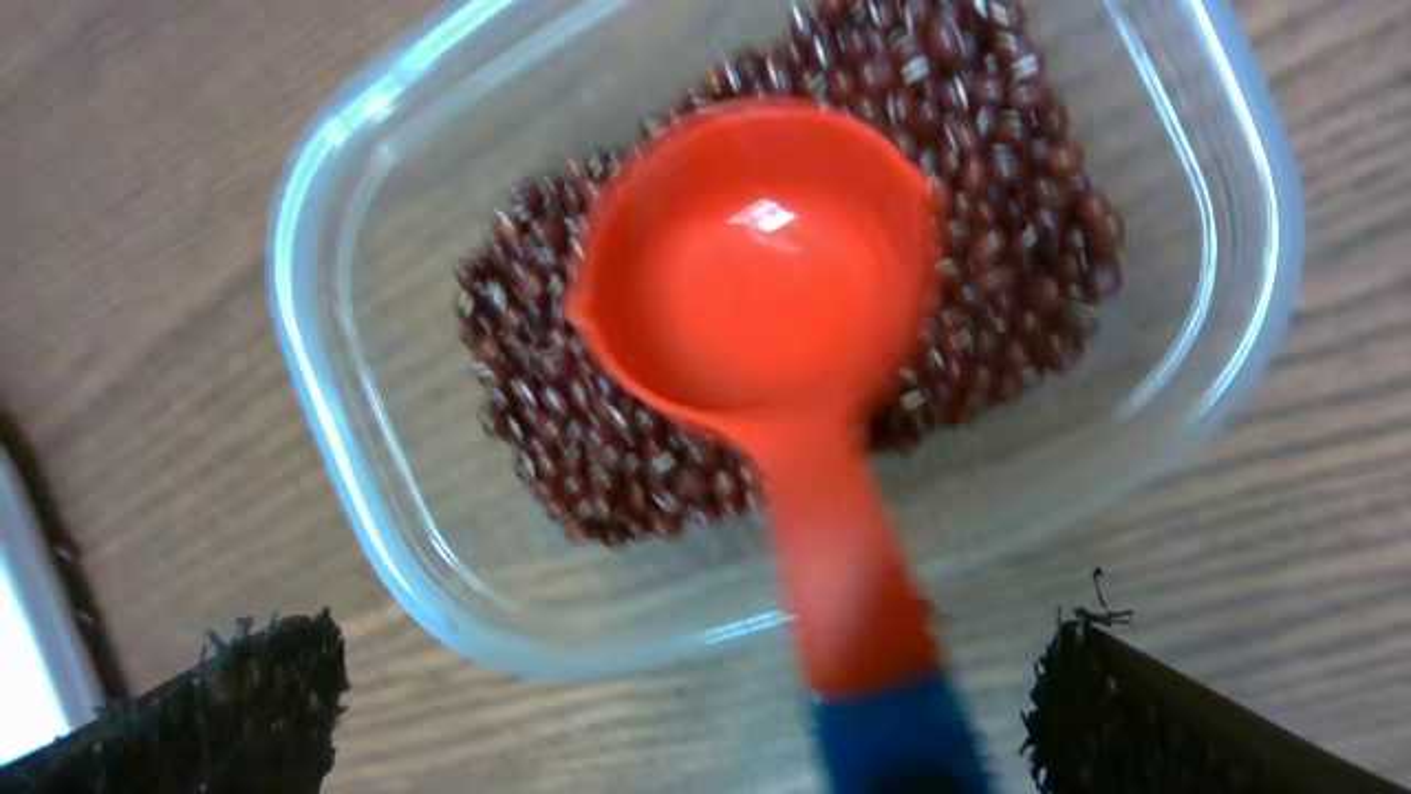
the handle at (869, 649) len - 4.0 centimetres
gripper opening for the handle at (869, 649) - 1.8 centimetres
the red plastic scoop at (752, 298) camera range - 15.0 centimetres
